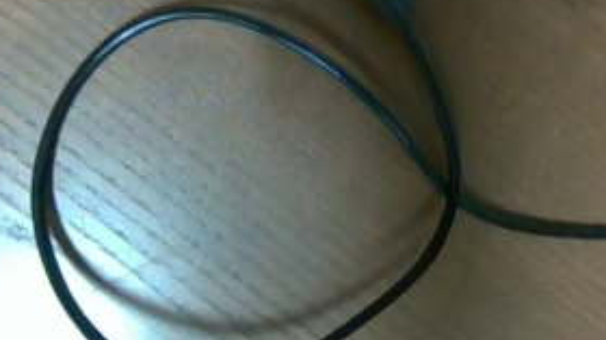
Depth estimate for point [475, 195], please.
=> 27.0 cm
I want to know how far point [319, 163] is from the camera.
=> 26.1 cm
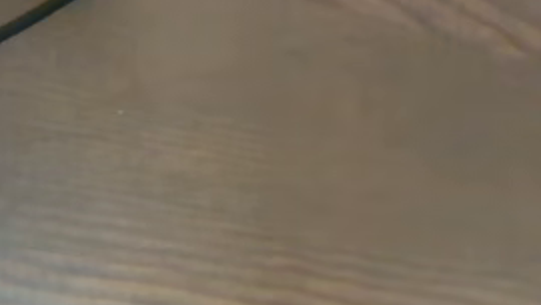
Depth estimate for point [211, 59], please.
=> 35.1 cm
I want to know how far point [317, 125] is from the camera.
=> 39.0 cm
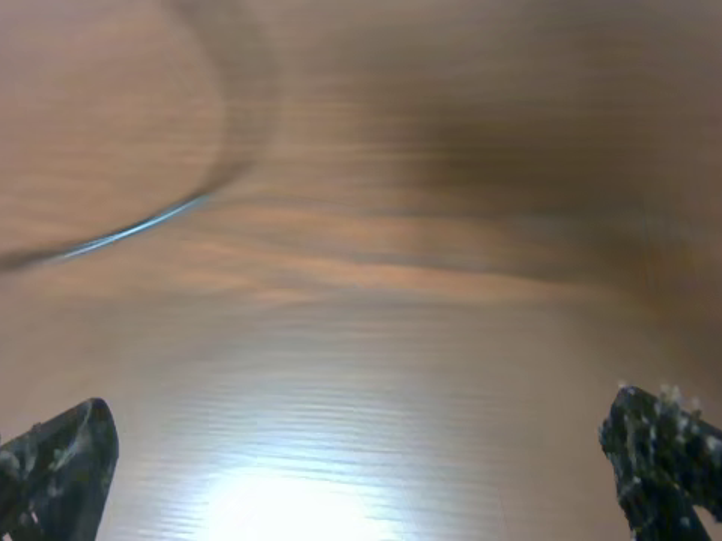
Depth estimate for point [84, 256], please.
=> 27.9 cm
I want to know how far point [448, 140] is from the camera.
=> 26.8 cm
